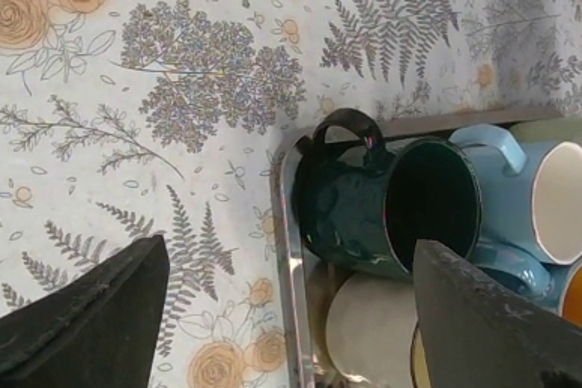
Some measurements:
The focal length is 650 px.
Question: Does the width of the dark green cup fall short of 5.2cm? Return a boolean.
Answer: False

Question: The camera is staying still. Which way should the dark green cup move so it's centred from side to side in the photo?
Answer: Left.

